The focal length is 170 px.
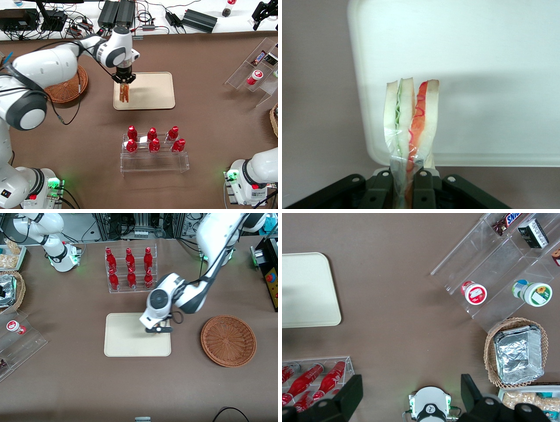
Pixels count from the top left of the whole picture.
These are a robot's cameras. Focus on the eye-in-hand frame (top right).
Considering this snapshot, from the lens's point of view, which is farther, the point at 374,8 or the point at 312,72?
the point at 312,72

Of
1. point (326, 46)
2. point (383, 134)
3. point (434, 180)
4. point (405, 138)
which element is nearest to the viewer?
point (434, 180)

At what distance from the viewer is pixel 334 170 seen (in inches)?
12.54

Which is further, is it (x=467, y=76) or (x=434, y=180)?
(x=467, y=76)

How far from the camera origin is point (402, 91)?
163 mm

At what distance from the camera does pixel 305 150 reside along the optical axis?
1.007ft

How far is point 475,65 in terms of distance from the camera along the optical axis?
242mm

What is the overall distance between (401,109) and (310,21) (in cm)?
20.2

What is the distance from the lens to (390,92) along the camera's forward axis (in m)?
0.164

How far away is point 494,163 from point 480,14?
0.778 feet

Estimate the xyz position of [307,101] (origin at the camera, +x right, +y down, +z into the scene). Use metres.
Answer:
(-0.190, -0.008, 0.276)

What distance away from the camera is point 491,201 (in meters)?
0.089

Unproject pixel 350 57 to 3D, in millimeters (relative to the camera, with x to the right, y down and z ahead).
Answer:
(-107, -73, 249)

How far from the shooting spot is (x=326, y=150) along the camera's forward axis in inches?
11.99

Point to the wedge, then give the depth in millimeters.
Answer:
[412,126], 147 millimeters

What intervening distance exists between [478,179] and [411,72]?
0.740ft

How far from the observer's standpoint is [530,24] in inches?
8.71

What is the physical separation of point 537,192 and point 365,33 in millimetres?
399
